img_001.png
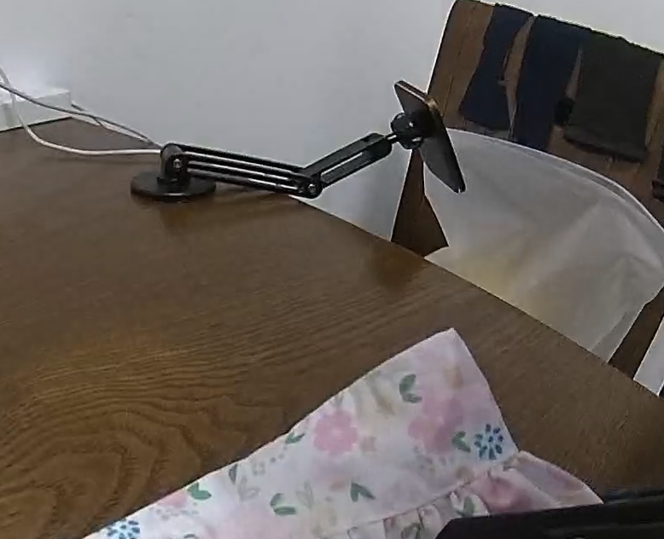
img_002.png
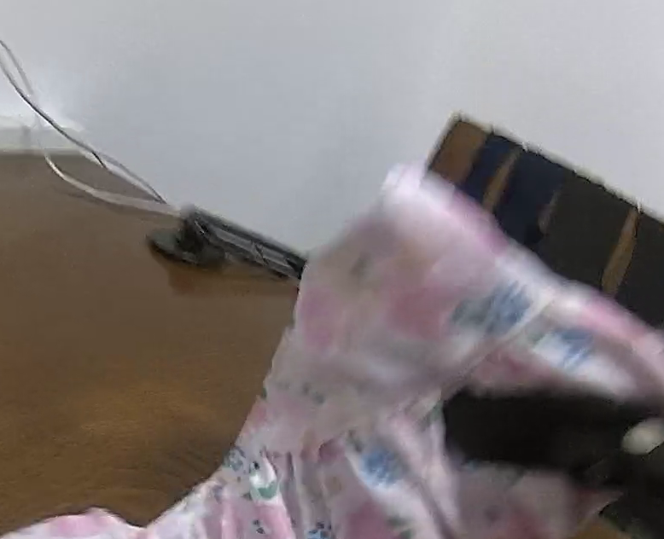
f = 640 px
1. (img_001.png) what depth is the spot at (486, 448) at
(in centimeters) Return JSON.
{"result_cm": 16.3}
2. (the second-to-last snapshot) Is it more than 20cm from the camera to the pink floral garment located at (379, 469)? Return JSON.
{"result": false}
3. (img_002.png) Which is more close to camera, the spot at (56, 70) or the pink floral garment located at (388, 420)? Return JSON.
{"result": "pink floral garment located at (388, 420)"}
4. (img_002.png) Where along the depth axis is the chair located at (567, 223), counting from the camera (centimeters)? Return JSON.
{"result_cm": 78.0}
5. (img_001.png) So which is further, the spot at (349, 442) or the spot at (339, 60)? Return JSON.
{"result": "spot at (339, 60)"}
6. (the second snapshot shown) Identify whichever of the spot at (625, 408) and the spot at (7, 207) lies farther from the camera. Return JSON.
{"result": "spot at (7, 207)"}
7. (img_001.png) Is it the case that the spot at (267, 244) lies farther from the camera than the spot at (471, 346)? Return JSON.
{"result": true}
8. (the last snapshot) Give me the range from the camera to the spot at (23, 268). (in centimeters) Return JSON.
{"result_cm": 35.0}
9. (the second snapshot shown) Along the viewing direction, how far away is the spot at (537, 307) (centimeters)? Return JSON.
{"result_cm": 13.2}
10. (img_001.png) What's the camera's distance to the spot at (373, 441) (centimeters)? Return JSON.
{"result_cm": 16.5}
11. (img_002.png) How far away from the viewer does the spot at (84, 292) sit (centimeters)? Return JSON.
{"result_cm": 34.6}
